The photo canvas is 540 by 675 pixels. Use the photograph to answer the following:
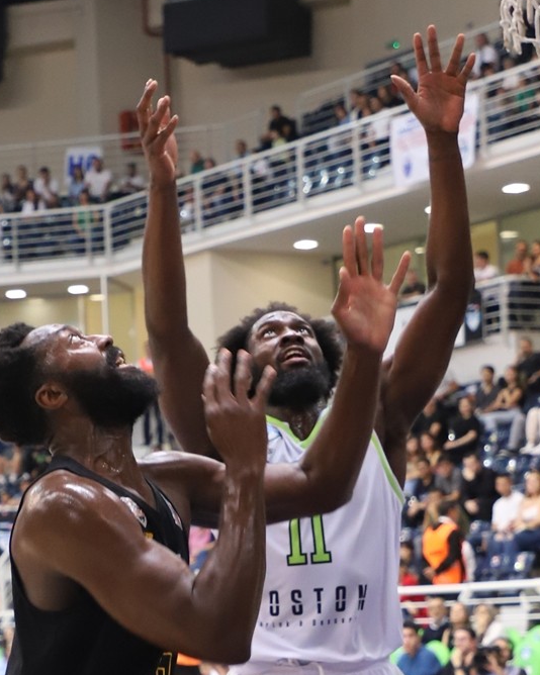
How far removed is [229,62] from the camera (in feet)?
96.2

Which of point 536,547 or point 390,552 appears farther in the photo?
point 536,547

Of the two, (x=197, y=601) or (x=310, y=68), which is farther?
(x=310, y=68)

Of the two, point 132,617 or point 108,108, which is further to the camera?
point 108,108

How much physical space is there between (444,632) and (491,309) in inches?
381

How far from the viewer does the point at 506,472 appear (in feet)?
58.5

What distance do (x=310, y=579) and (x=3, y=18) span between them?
28300mm

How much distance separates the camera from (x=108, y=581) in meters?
3.07

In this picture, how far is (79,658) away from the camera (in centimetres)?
322

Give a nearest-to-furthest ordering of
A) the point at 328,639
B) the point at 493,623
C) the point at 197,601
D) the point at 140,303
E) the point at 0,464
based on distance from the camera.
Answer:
the point at 197,601 < the point at 328,639 < the point at 493,623 < the point at 0,464 < the point at 140,303

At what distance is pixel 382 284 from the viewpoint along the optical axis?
3522 mm

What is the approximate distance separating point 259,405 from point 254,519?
20 centimetres

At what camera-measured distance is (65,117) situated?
31.9m

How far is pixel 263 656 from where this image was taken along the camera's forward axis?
4.37 meters

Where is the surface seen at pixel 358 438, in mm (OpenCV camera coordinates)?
(186, 211, 3567)

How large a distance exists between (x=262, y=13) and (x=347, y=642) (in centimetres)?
2428

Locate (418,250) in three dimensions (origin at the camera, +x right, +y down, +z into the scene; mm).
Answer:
(2358, -1391, 26805)

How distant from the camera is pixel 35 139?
105 ft

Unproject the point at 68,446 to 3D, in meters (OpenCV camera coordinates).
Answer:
(-0.40, 0.22, 3.39)

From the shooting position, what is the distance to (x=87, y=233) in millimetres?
28167

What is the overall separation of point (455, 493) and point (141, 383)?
13.9m

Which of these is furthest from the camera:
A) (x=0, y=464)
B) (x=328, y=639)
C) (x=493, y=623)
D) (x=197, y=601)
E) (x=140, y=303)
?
(x=140, y=303)

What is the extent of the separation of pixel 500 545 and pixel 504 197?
9.60 meters
